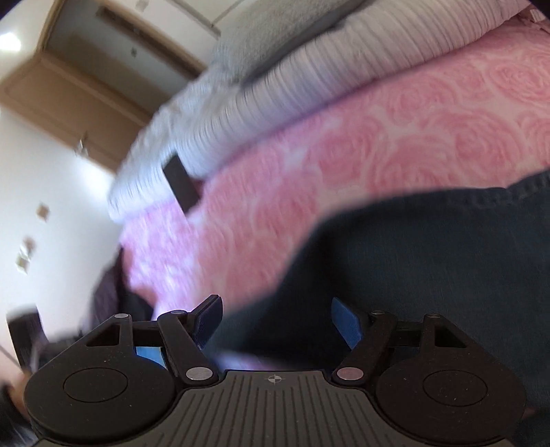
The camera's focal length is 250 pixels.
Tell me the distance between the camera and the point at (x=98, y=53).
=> The depth is 143.9 cm.
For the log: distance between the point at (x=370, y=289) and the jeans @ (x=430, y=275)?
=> It's about 6.6 cm.
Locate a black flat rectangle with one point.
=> (x=180, y=186)
